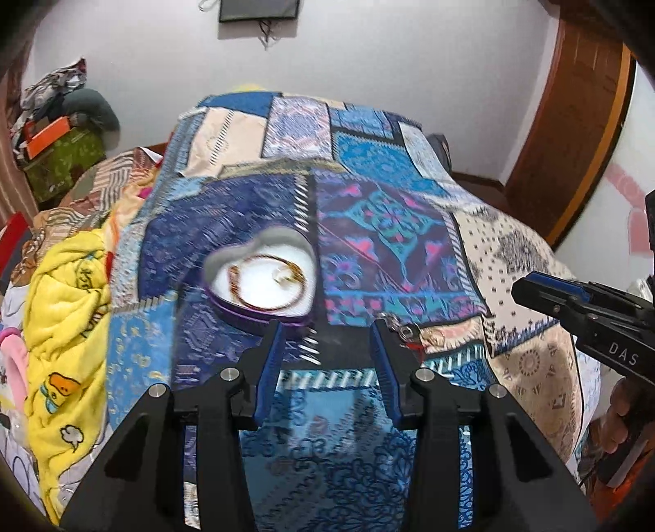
Pick the nearer of the spot at pixel (336, 68) and the spot at pixel (197, 327). The spot at pixel (197, 327).
Guess how far the spot at pixel (386, 124) is from the lens. No need to be exact. Approximately 682 mm.
Depth reading at the spot at pixel (364, 94)? No need to be exact. Approximately 1236 mm.
